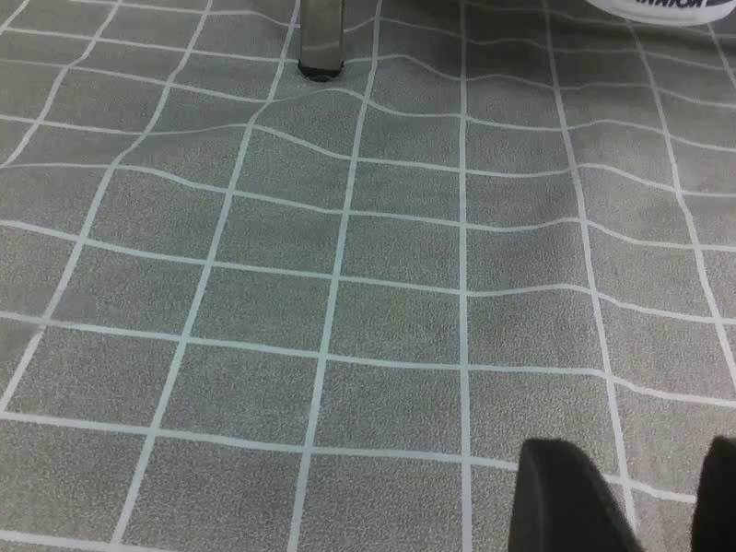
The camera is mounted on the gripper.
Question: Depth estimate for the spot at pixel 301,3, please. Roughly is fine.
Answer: The spot at pixel 301,3 sits about 38 cm away.

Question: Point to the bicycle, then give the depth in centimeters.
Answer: I don't see any bicycle in this image.

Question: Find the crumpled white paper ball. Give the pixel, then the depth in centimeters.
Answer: I can't answer that: there isn't a crumpled white paper ball in the photo.

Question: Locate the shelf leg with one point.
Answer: 321,11

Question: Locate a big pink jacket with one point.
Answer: I don't see the big pink jacket anywhere in the frame.

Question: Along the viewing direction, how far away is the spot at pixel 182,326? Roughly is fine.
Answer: About 28 cm.

